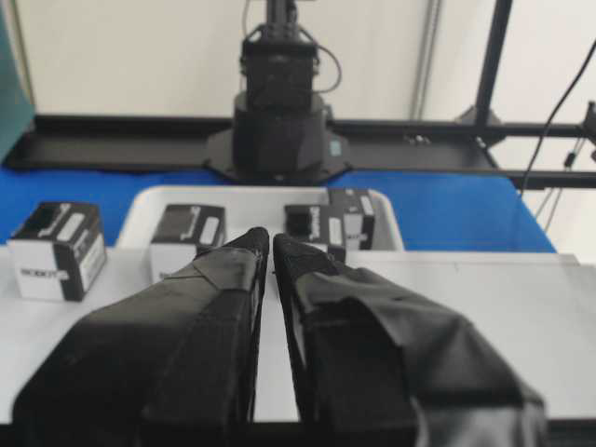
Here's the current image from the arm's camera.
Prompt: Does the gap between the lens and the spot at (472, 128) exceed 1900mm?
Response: No.

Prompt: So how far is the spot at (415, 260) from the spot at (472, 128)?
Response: About 47.9cm.

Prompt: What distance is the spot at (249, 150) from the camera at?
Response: About 75.7cm.

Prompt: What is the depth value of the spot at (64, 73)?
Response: About 158.5cm.

